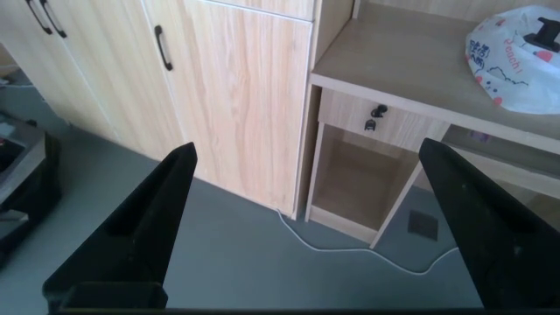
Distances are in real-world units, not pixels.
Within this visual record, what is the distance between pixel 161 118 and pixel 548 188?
0.996 meters

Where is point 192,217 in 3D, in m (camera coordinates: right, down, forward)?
(-0.316, 0.193, 1.050)

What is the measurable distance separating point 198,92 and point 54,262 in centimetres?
74.4

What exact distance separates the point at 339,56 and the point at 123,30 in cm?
54.3

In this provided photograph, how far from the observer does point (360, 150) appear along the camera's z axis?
1.117 meters

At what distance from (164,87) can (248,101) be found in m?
0.272

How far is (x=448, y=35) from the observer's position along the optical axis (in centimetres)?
70.6

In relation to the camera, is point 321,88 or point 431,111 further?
point 321,88

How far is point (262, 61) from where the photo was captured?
0.621 meters

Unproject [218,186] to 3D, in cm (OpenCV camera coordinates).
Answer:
(-22.3, 8.3, 106.4)

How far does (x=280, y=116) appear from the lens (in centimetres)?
70.9

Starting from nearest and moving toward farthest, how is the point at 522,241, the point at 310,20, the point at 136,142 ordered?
the point at 522,241 → the point at 310,20 → the point at 136,142

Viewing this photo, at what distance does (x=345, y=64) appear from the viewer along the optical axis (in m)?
0.621

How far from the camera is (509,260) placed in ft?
0.262

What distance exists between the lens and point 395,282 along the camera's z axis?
930mm

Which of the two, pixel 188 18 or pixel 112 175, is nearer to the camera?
pixel 188 18

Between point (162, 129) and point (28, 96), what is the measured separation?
95.0 cm

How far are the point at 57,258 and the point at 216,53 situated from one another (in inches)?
33.81

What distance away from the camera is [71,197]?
42.27 inches

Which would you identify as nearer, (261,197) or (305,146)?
(305,146)

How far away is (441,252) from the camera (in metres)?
0.986

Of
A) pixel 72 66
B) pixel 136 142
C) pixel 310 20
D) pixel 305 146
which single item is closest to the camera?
pixel 310 20

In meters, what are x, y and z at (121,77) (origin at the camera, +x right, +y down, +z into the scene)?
(-0.473, -0.263, 0.858)
